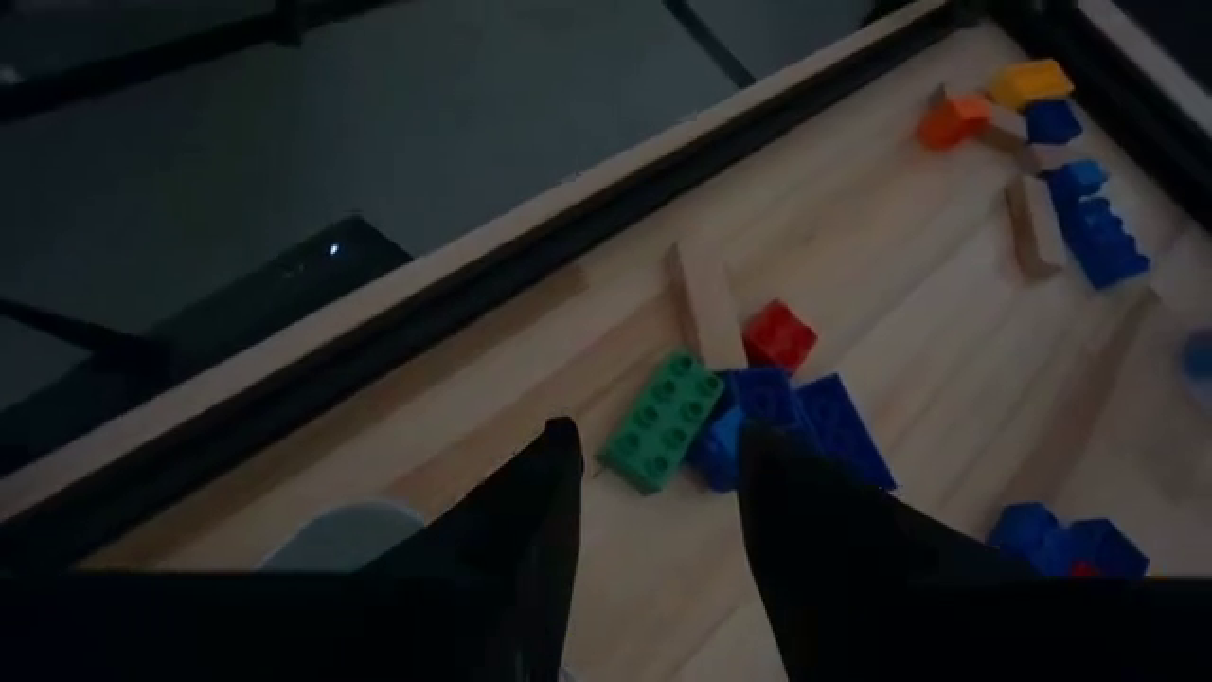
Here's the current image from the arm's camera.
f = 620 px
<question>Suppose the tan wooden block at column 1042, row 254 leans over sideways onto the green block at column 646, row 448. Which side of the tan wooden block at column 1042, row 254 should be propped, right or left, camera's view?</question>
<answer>Left</answer>
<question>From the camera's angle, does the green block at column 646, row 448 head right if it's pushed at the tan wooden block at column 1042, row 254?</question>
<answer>Yes</answer>
